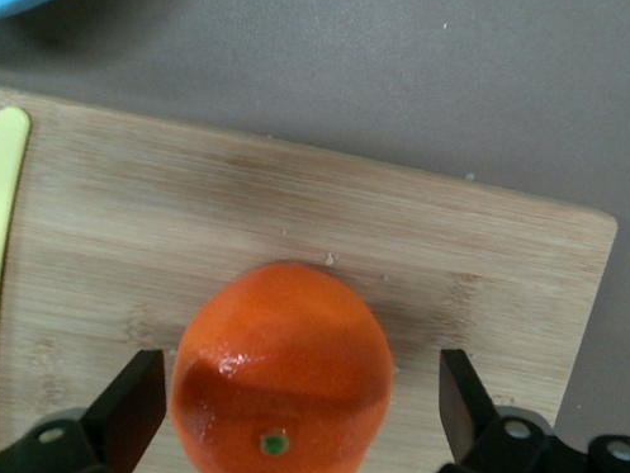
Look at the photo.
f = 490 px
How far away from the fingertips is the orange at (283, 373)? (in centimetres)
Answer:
2.4 centimetres.
